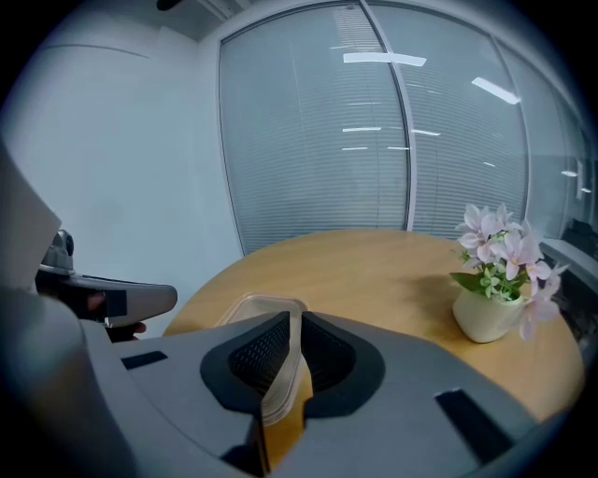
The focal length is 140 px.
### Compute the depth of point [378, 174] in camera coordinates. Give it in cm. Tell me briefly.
The depth of point [378, 174] is 61.0 cm.

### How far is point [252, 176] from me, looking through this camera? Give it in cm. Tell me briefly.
From where the picture was taken, point [252, 176] is about 77.1 cm away.

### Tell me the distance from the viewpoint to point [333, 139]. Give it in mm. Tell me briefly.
From where the picture was taken, point [333, 139] is about 602 mm away.

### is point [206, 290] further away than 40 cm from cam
no

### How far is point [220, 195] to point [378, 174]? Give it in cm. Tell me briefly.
Measured in 3D, the distance from point [220, 195] to point [378, 174] is 94.1 cm.

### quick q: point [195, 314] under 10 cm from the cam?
no

